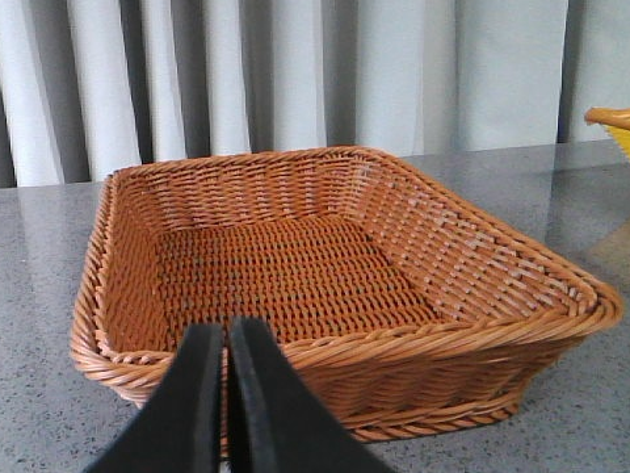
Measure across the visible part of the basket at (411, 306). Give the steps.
True span ≈ 25.5 cm
Edges: (88, 250), (596, 330)
Apparent span = √((596 - 88)² + (330 - 250)²) = 514 px
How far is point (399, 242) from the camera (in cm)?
46.3
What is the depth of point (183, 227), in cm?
55.0
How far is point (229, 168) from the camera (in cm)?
55.7
